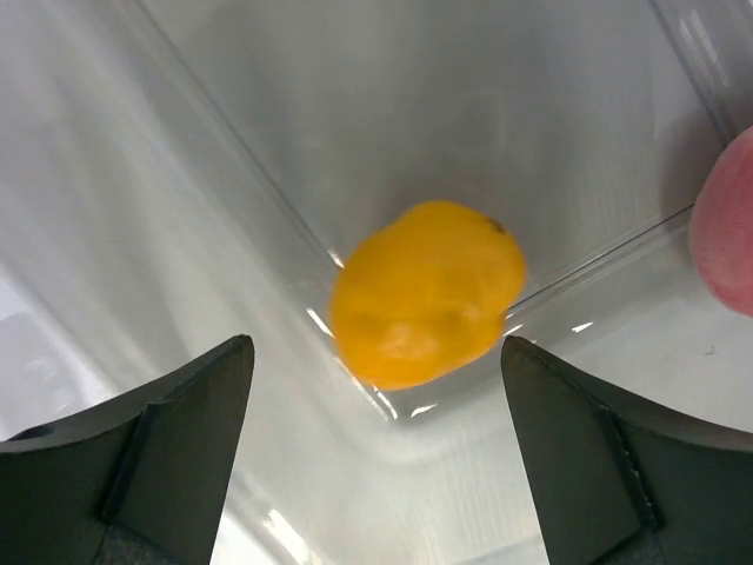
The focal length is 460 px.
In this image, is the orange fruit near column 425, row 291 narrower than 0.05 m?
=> no
